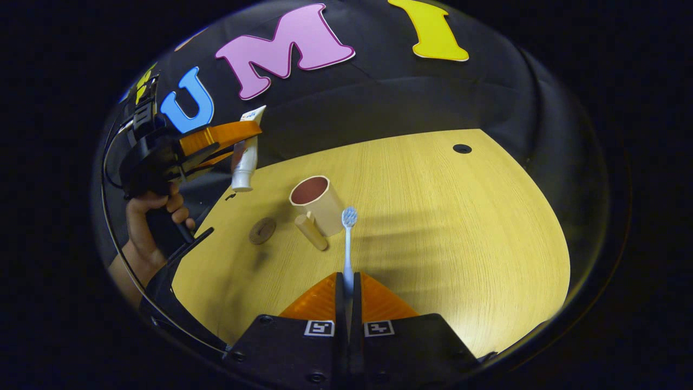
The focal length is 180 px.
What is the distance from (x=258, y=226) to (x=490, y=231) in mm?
522

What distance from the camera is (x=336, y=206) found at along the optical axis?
30.2 cm

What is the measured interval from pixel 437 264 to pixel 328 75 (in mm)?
526

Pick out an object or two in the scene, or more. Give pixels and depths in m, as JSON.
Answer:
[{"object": "cup", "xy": [318, 203], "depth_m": 0.273}, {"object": "coaster", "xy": [262, 229], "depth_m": 0.408}, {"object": "tan cylinder", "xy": [311, 231], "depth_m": 0.254}, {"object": "brush", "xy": [348, 243], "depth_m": 0.162}, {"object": "desk", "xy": [433, 227], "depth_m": 0.262}]

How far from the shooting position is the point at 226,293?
282 mm

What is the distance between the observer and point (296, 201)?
296 millimetres

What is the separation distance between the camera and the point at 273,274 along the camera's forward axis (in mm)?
296

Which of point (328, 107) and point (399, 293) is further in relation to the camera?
point (328, 107)

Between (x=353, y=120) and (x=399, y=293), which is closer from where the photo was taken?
(x=399, y=293)

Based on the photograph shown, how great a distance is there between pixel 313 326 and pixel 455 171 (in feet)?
1.319

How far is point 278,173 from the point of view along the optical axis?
61.5cm

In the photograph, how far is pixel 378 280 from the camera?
0.230 m

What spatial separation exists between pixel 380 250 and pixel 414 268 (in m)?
0.068

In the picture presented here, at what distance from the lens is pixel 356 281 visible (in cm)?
11.8

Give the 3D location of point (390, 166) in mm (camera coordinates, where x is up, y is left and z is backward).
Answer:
(97, -111, -423)

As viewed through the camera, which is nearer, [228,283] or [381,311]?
[381,311]

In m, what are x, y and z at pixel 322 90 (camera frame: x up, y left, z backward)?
(0.339, 0.065, -0.382)

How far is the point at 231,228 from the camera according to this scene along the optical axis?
462mm
